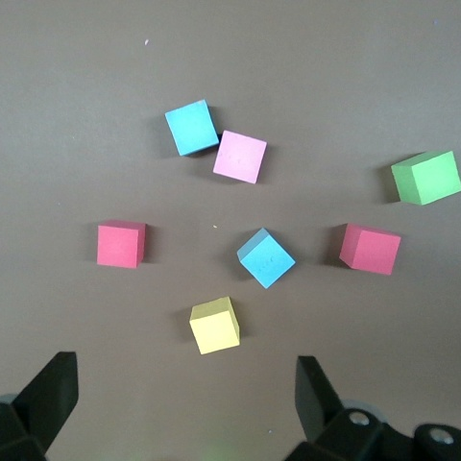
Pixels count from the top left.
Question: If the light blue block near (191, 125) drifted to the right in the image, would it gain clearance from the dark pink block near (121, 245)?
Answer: Yes.

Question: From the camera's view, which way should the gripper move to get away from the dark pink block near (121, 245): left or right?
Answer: Right.

